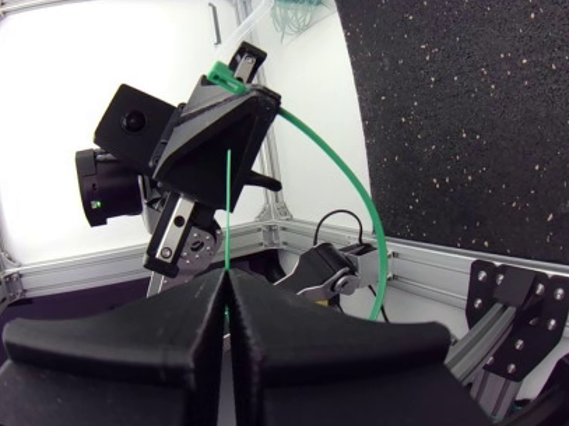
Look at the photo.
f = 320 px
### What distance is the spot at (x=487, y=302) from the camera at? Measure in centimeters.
Somewhere near 34.7 cm.

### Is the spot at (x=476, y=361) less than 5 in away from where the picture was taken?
nope

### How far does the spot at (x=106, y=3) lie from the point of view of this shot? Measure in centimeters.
61.3 cm or so.

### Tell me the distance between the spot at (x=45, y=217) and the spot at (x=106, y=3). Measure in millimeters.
Somewhere around 593 mm.

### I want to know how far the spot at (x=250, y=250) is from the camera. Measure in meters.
It's 0.837 m away.

